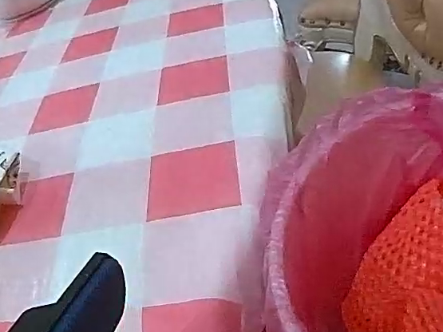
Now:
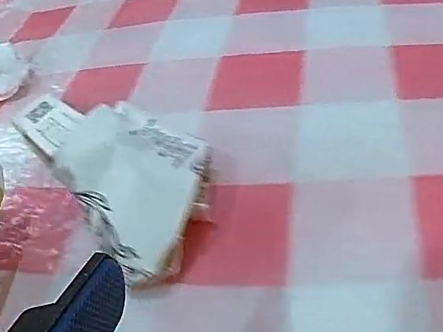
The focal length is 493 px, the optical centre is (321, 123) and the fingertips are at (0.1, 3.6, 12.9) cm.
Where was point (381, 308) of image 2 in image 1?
[115, 243]
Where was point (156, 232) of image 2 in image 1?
out of view
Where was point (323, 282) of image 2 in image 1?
[80, 231]
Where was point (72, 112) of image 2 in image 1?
out of view
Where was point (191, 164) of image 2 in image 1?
[0, 162]
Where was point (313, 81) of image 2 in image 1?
[102, 102]
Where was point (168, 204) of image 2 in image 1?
out of view
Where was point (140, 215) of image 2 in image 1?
out of view
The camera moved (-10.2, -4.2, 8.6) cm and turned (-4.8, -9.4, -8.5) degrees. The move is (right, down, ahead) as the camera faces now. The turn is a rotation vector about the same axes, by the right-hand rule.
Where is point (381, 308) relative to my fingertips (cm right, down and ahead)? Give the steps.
Same point in image 1: (115, 243)
Lens distortion: too large to triangulate
Estimated depth: about 18.2 cm
Right of the camera: about 2.4 cm
Down from the camera: about 7.3 cm
Offset = (right, down, depth) - fingertips = (2.4, 7.3, 18.2) - (0.1, 3.6, 12.9) = (2.3, 3.7, 5.3) cm
Between the fingers? no
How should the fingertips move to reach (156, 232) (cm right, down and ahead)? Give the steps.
Same point in image 1: out of view, so can't triangulate
Estimated depth: about 18.2 cm
Right of the camera: about -6.4 cm
Down from the camera: about 4.3 cm
Offset = (right, down, depth) - fingertips = (-6.4, 4.3, 18.2) - (0.1, 3.6, 12.9) = (-6.5, 0.7, 5.3) cm
Between the fingers? no
